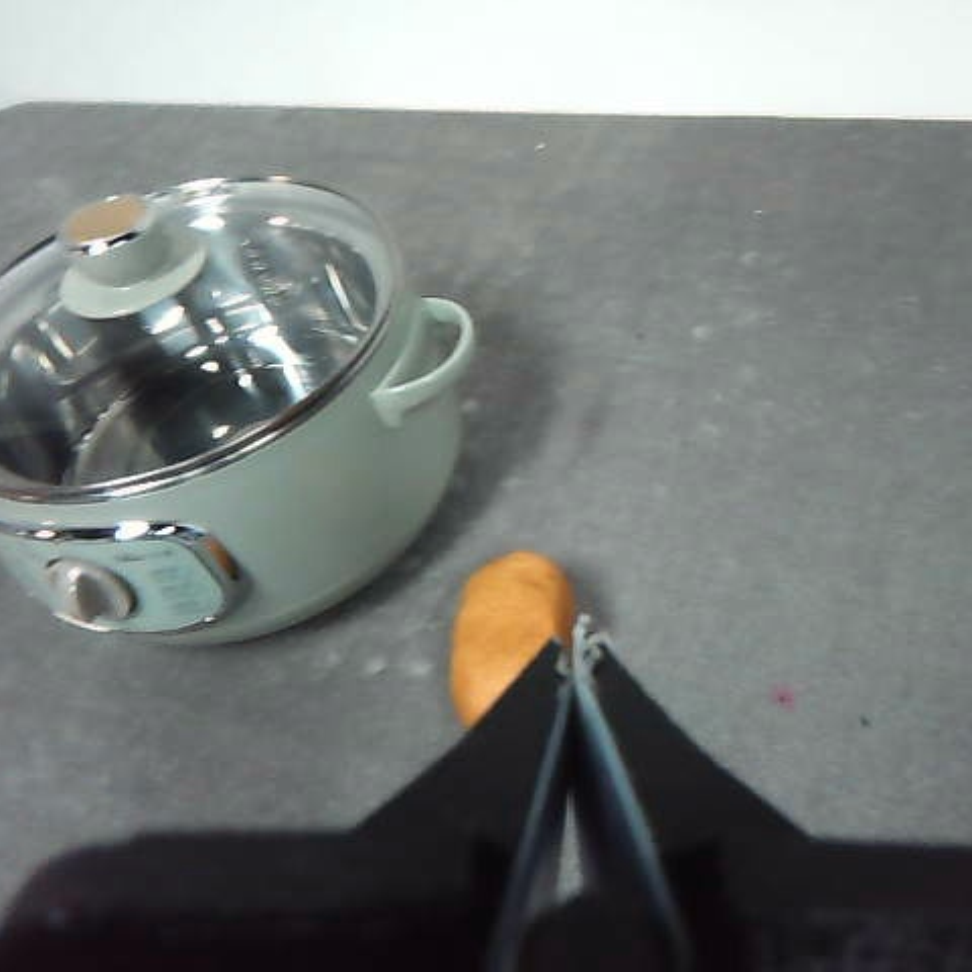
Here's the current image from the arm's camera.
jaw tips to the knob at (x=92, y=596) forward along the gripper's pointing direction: 243 mm.
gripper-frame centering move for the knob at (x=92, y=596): Left 215 mm; down 120 mm.
